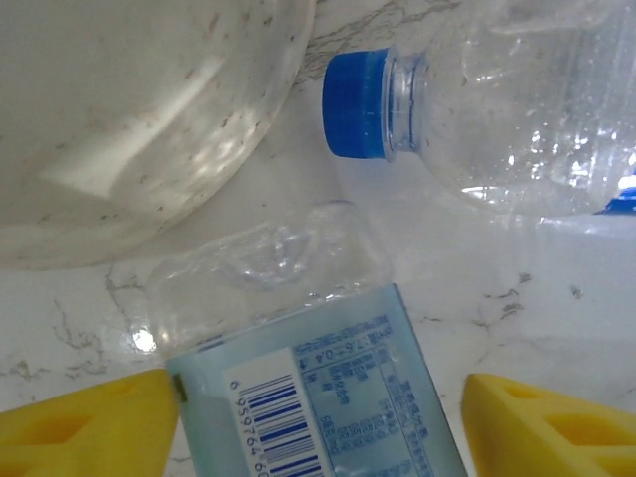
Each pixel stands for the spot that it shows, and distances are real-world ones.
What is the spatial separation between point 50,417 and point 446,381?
0.103 m

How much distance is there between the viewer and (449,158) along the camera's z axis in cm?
10.1

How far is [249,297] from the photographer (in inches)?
5.26

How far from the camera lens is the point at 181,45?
7.6cm

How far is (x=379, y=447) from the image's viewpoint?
0.235 feet

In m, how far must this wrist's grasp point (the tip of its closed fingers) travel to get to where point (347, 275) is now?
0.045

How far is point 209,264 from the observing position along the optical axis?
13.9 centimetres

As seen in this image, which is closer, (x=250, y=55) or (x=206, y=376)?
(x=206, y=376)

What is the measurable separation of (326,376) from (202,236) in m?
0.083

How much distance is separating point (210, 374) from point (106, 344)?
3.35 inches

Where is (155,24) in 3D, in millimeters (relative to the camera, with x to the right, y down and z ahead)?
(-28, -38, 68)

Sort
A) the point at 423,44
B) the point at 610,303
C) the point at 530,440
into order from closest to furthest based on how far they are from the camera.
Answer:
the point at 530,440 → the point at 610,303 → the point at 423,44

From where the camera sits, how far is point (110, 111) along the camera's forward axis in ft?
0.237

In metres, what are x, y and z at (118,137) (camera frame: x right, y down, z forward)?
(-0.041, -0.021, 0.079)

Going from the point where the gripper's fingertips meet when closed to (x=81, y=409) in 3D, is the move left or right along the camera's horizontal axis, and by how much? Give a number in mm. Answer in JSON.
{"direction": "left", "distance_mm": 44}

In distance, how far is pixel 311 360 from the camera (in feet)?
0.250

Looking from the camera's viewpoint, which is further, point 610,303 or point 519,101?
point 610,303

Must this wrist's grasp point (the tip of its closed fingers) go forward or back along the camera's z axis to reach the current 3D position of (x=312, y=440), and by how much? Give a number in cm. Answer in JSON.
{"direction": "back", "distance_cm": 2.1}

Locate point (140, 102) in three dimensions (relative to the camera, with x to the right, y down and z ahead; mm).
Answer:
(-35, -27, 76)

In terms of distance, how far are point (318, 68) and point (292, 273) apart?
0.247 ft

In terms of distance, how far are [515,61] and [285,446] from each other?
94mm

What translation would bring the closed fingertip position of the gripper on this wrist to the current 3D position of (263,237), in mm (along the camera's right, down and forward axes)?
(-19, -38, 43)

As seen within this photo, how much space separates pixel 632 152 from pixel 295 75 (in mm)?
100

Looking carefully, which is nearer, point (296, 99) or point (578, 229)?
point (578, 229)

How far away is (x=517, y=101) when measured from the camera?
0.086 meters

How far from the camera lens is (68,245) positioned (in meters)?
0.108

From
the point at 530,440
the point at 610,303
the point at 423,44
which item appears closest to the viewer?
the point at 530,440
